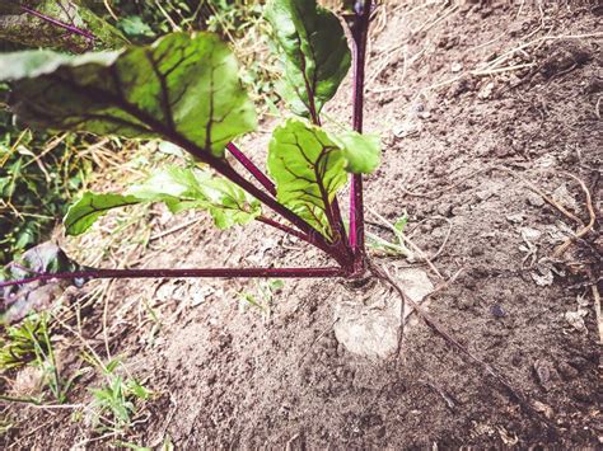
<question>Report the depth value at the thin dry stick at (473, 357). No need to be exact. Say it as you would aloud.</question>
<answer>Thirty-three centimetres</answer>
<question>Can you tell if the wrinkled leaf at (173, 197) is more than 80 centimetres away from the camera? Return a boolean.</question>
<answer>False</answer>
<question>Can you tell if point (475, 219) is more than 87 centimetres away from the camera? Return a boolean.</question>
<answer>False</answer>
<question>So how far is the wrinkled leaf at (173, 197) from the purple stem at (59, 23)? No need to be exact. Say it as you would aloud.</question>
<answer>Fifteen centimetres</answer>
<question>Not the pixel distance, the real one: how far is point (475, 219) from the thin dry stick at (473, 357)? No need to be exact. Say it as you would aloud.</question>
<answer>Eleven centimetres</answer>
